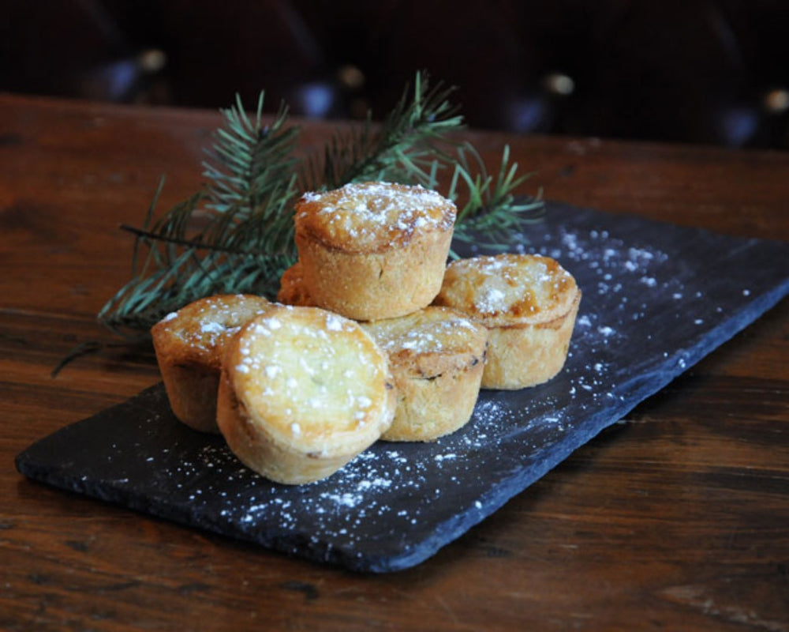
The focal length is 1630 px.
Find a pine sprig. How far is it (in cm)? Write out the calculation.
Position in the image: (272, 183)
Endpoints: (99, 316), (506, 148)
Apparent span = √((506 − 99)² + (316 − 148)²) = 440 px
True span ≈ 20.6 cm
Distance = focal length × true span / apparent span = 1630 × 20.6 / 440 = 76.3 cm
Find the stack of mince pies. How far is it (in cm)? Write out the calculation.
Position in the image: (363, 336)
Endpoints: (167, 393), (571, 276)
Apparent span = √((571 − 167)² + (393 − 276)²) = 421 px
True span ≈ 16.0 cm
Distance = focal length × true span / apparent span = 1630 × 16.0 / 421 = 61.9 cm
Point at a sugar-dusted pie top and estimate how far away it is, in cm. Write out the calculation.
Position in the image: (372, 215)
Endpoints: (295, 220), (456, 210)
Apparent span = √((456 − 295)² + (220 − 210)²) = 161 px
True span ≈ 6.3 cm
Distance = focal length × true span / apparent span = 1630 × 6.3 / 161 = 63.8 cm
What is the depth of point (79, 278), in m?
0.80
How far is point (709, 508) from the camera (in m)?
0.58
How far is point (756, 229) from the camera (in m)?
0.88
